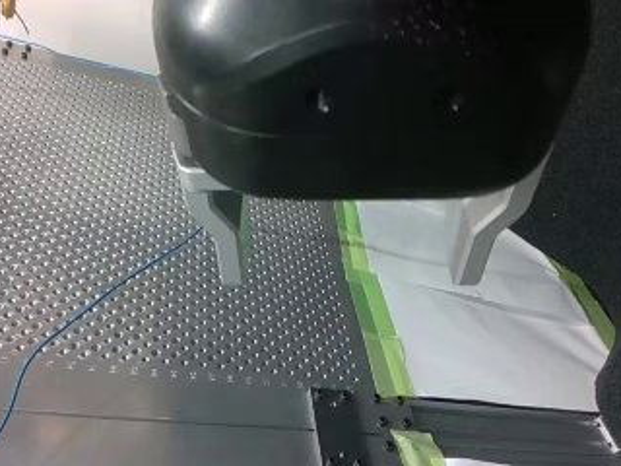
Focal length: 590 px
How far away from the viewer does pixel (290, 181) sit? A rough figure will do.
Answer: 10 cm
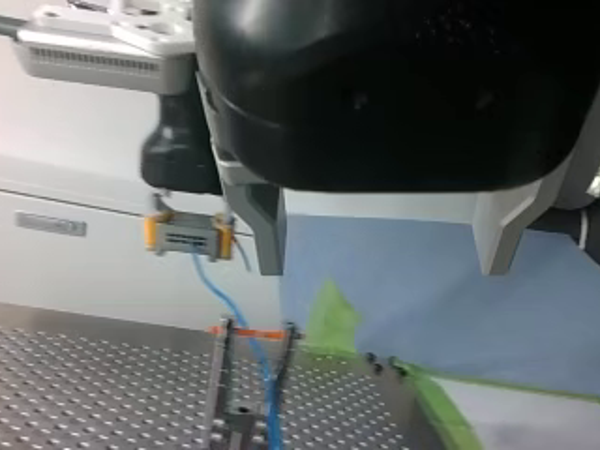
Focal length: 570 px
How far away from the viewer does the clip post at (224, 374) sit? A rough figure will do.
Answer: 25 cm
